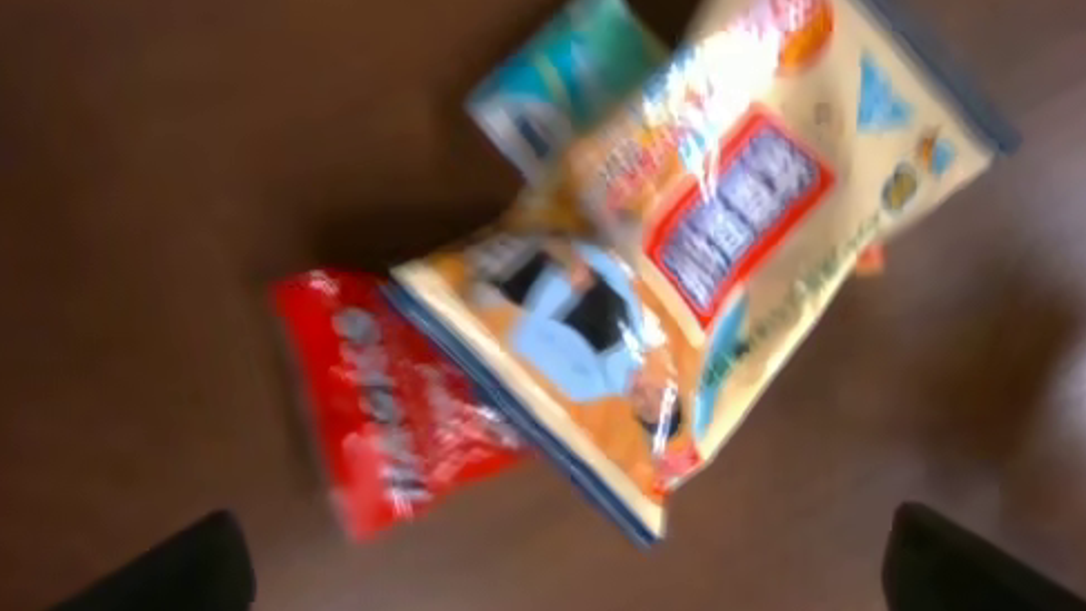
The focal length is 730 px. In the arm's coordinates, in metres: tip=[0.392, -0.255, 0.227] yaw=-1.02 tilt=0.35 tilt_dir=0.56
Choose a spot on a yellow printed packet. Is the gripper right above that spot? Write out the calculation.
Yellow printed packet: at (623, 319)
Going straight down, the gripper lands at: (571, 340)
Error right in the image ≈ 0.018 m
Error up in the image ≈ 0.007 m
Image right, in the arm's axes = (cos(yaw), sin(yaw)) = (cos(-1.02), sin(-1.02)) = (0.523, -0.852)
Image up, in the arm's axes = (-sin(yaw), cos(yaw)) = (0.852, 0.523)
Move = error right * image right + error up * image up = 0.018 * (0.523, -0.852) + 0.007 * (0.852, 0.523) = (0.015, -0.012) m
New position = tip + move = (0.392, -0.255) + (0.015, -0.012) = (0.407, -0.267) m
Distance to move = sqrt(0.015^2 + (-0.012)^2) = 0.019 m
Lined up (within 0.02 m)? 0.019 < 0.02, so yes
